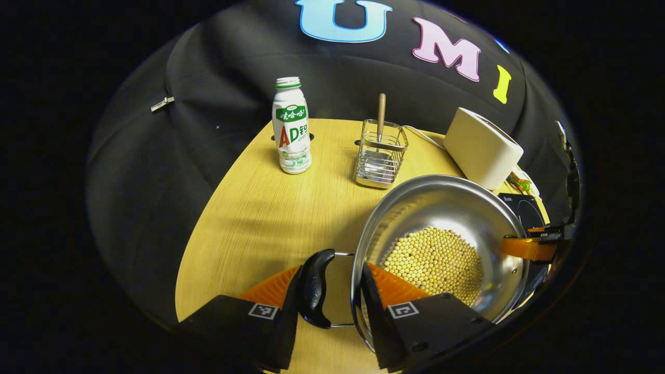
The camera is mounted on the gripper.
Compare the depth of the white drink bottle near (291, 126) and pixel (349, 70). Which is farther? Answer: My answer is pixel (349, 70).
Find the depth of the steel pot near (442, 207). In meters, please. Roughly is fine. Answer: Somewhere near 0.21 m.
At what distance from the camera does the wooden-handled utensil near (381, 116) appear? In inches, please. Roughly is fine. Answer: Around 11 in.
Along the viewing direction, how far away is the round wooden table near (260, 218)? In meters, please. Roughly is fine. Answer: The camera is 0.24 m from the round wooden table near (260, 218).
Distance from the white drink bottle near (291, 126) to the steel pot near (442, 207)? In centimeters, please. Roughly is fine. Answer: Around 27 cm, point to point.
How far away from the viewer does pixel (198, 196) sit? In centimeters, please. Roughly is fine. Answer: About 54 cm from the camera.
